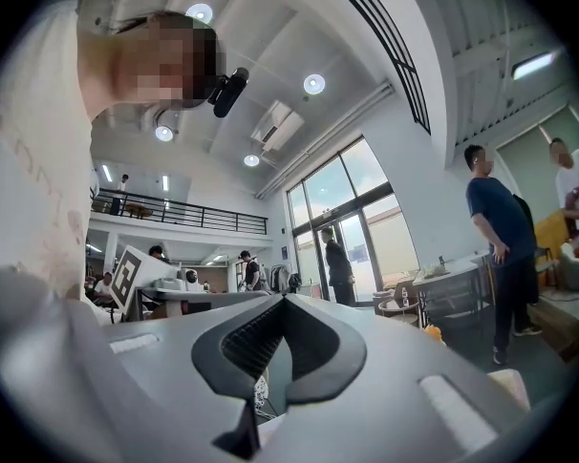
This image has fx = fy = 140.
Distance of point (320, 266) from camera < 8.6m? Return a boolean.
True
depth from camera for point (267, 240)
5.77m
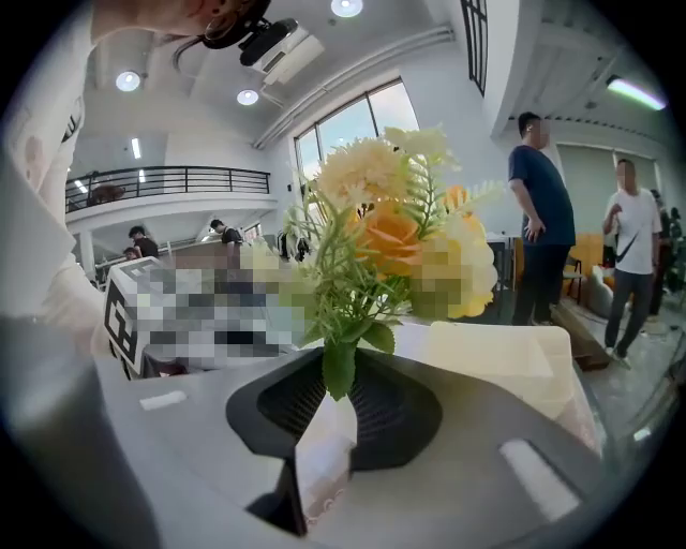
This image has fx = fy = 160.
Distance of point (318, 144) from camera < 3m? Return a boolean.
False
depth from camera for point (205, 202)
3.33m
